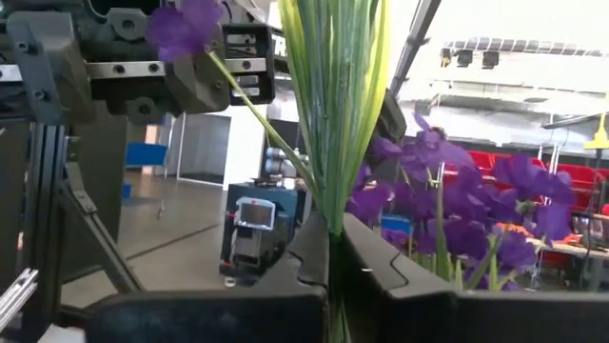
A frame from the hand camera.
Which of point [354, 114] or point [216, 273] is the shorter distance from the camera? point [354, 114]
Which of point [207, 64] or point [289, 195] is the shorter distance from the camera? point [207, 64]
Which of point [184, 141] or point [562, 37] is the shorter distance from the camera? point [562, 37]
what is distance of point [100, 242] to the camera
I need it in meters. 0.40
